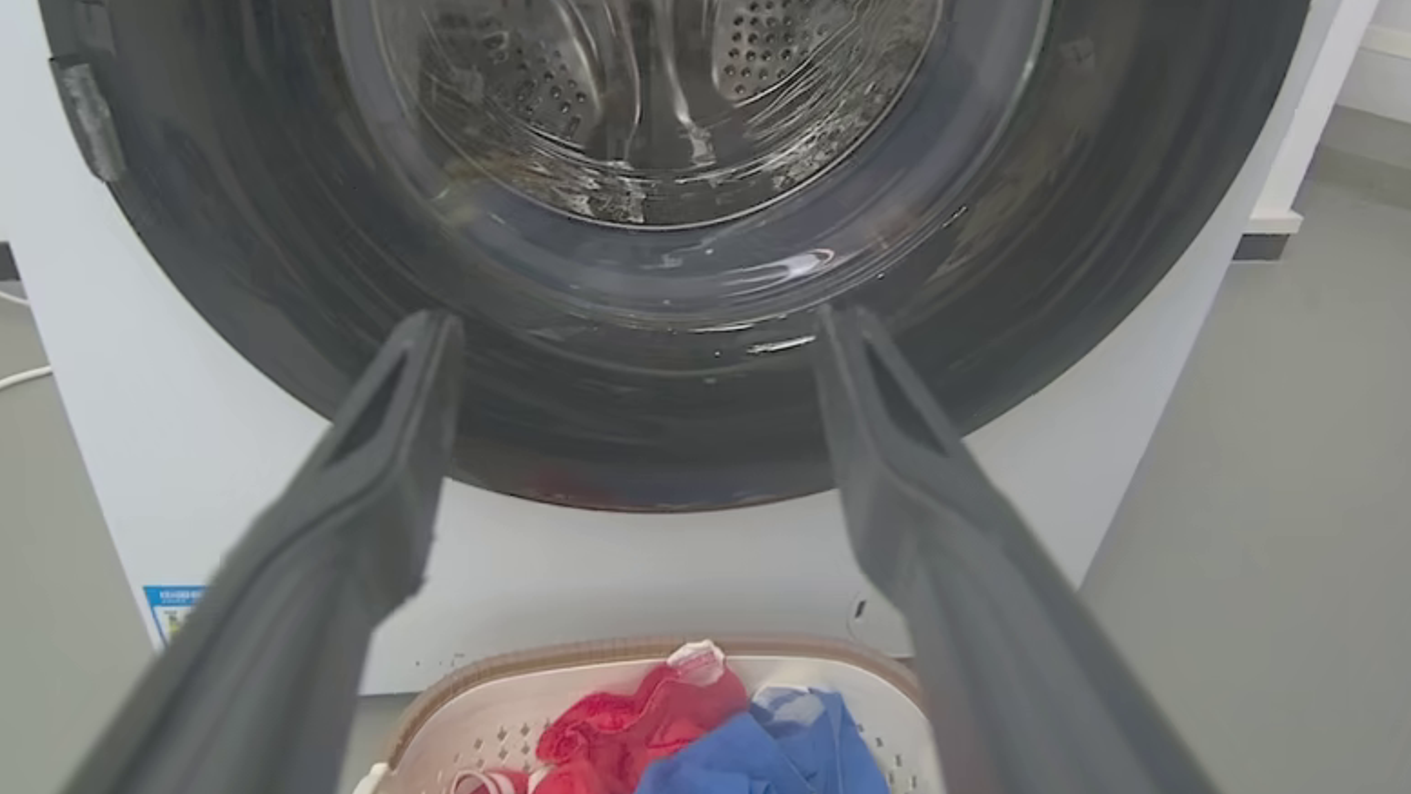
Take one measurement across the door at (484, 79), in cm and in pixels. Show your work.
Actual size ≈ 48.6 cm
Opposite edges: (53, 79), (1281, 79)
Size in the image = 1281 - 53 = 1228 px
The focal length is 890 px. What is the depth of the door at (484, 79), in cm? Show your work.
Distance = focal length · actual size / size in the image = 890 · 48.6 / 1228 = 35.2 cm
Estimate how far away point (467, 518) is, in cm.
50.8
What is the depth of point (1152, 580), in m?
0.755
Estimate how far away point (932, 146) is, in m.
0.452
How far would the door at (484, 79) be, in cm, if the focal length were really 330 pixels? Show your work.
Distance = focal length · actual size / size in the image = 330 · 48.6 / 1228 = 13.1 cm
